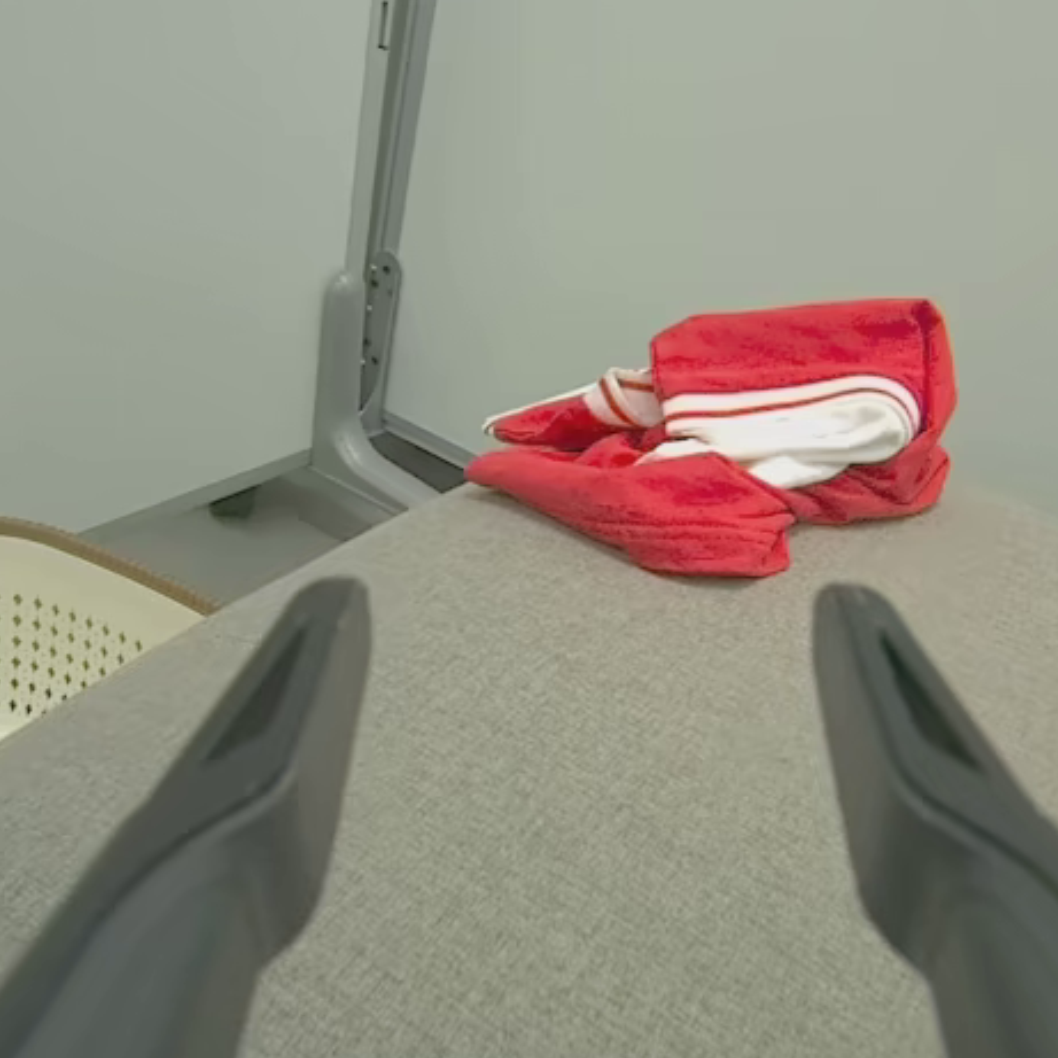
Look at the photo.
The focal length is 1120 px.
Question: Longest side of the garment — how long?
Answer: around 20.1 cm

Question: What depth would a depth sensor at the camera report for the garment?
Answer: around 46.0 cm

